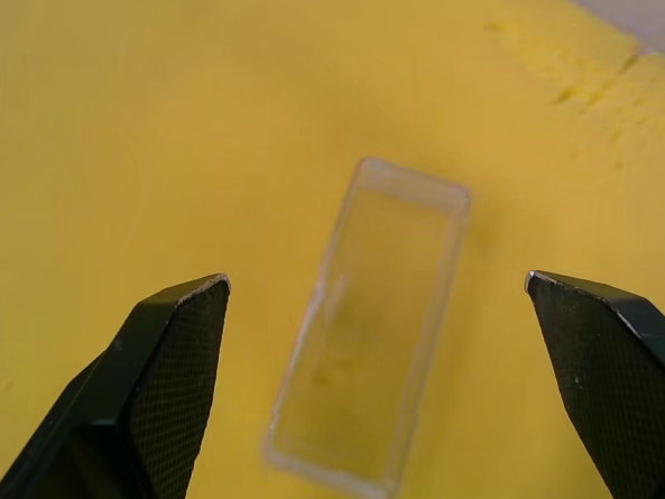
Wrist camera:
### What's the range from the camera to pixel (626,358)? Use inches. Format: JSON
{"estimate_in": 2.6}

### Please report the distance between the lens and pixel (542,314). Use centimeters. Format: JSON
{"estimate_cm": 9.6}

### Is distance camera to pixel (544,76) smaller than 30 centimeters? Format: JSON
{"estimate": true}

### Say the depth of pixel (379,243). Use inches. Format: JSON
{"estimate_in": 5.6}

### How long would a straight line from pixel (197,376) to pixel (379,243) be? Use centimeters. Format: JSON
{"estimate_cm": 7.8}

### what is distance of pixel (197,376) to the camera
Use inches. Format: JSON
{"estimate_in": 3.2}

